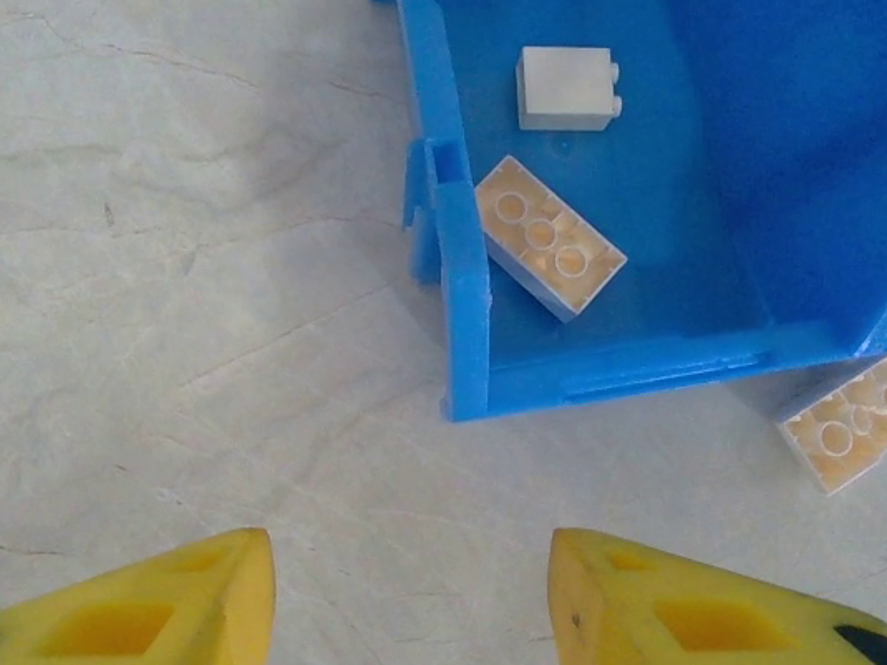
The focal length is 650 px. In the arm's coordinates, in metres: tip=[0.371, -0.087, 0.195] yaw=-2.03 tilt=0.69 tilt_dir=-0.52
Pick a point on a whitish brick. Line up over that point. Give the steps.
Whitish brick: at (567, 88)
Going straight down, the gripper lands at: (386, 507)
Error right in the picture: about 0.077 m
Error up in the picture: about 0.173 m
Picture right, in the arm's axes = (cos(yaw), sin(yaw)) = (cos(-2.03), sin(-2.03)) = (-0.443, -0.896)
Picture up, in the arm's axes = (-sin(yaw), cos(yaw)) = (0.896, -0.443)
Move = error right * picture right + error up * picture up = 0.077 * (-0.443, -0.896) + 0.173 * (0.896, -0.443) = (0.121, -0.146) m
New position = tip + move = (0.371, -0.087) + (0.121, -0.146) = (0.492, -0.233) m
Distance to move = sqrt(0.121^2 + (-0.146)^2) = 0.190 m
Already lined up (within 0.02 m)? 0.190 >= 0.02, so no
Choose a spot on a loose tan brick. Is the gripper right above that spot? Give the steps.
Loose tan brick: at (866, 417)
Going straight down, the gripper lands at: (386, 507)
Error right in the picture: about 0.189 m
Error up in the picture: about 0.033 m
Picture right, in the arm's axes = (cos(yaw), sin(yaw)) = (cos(-2.03), sin(-2.03)) = (-0.443, -0.896)
Picture up, in the arm's axes = (-sin(yaw), cos(yaw)) = (0.896, -0.443)
Move = error right * picture right + error up * picture up = 0.189 * (-0.443, -0.896) + 0.033 * (0.896, -0.443) = (-0.054, -0.184) m
New position = tip + move = (0.371, -0.087) + (-0.054, -0.184) = (0.317, -0.271) m
Distance to move = sqrt((-0.054)^2 + (-0.184)^2) = 0.192 m
Lined up (within 0.02 m)? 0.192 >= 0.02, so no
